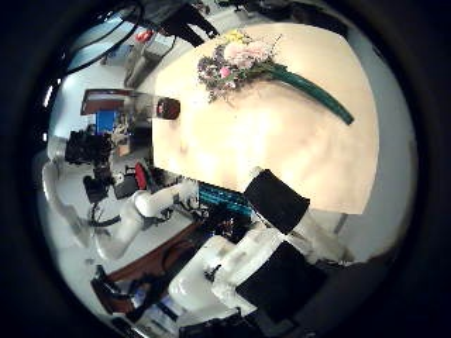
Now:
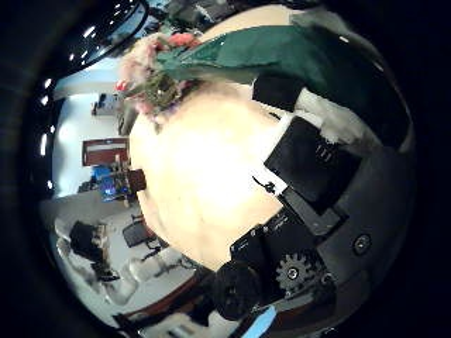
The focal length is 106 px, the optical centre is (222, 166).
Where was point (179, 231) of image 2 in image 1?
[215, 153]
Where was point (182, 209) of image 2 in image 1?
[233, 127]
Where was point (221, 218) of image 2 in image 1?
[276, 130]
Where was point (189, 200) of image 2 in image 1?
[247, 117]
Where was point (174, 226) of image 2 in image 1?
[209, 149]
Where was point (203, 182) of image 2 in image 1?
[268, 103]
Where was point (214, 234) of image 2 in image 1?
[264, 145]
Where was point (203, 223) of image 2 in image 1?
[256, 136]
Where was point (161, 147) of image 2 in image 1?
hidden
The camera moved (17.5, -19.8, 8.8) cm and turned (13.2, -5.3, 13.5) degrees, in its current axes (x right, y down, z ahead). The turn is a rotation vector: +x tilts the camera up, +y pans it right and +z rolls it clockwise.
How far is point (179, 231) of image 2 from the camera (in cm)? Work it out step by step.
Same point in image 1: (215, 153)
Lens distortion: too large to triangulate
Estimated depth ≈ 34.6 cm
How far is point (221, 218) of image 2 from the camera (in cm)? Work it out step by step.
Same point in image 1: (276, 130)
Lens distortion: too large to triangulate
Estimated depth ≈ 21.8 cm
